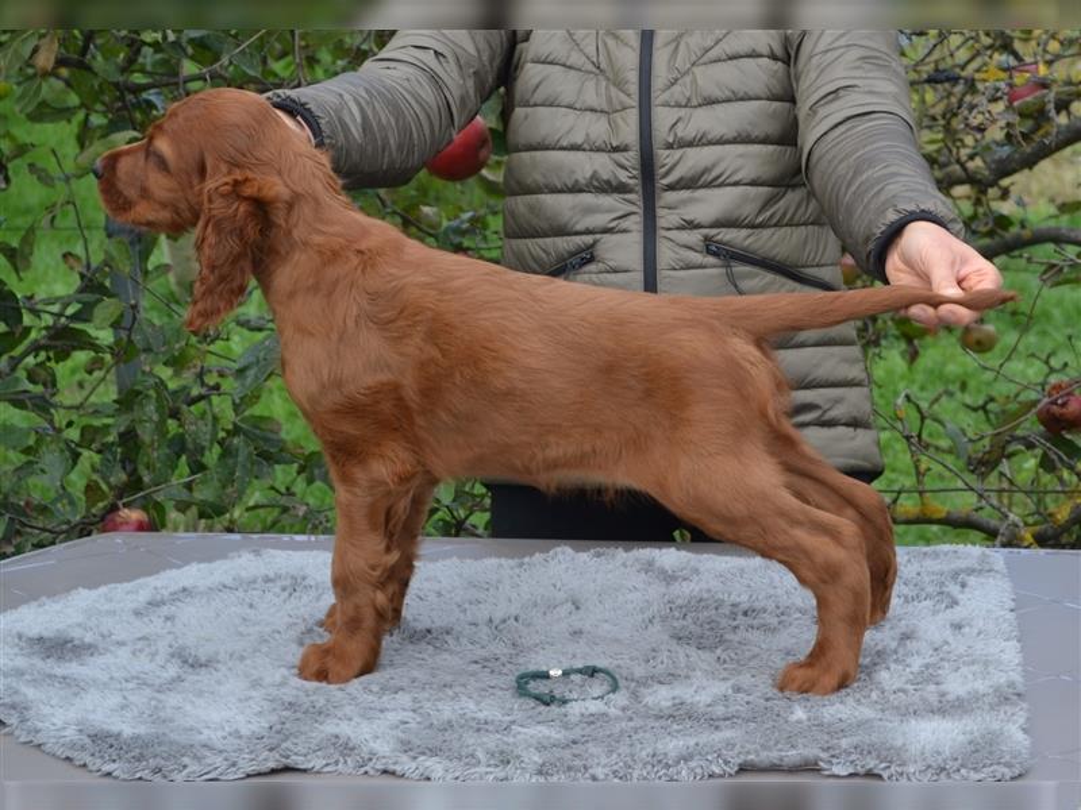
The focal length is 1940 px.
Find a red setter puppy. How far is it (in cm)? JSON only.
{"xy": [507, 380], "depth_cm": 143.8}
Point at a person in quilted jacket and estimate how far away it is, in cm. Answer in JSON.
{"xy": [673, 188], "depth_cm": 181.6}
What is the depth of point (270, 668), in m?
1.523
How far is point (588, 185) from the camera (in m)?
1.836
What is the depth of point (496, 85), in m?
1.956
